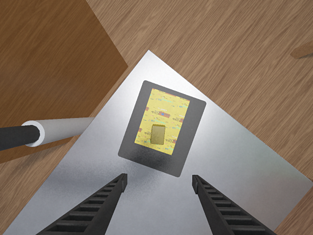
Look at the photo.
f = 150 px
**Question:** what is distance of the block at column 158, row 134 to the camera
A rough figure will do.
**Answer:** Approx. 0.4 meters.

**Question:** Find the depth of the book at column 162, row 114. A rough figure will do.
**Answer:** Approx. 0.5 meters.

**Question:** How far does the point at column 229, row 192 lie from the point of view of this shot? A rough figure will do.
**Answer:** Approx. 0.5 meters.

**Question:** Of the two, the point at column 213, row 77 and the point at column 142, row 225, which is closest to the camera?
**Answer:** The point at column 142, row 225.

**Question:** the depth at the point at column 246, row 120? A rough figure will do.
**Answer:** Approx. 1.4 meters.

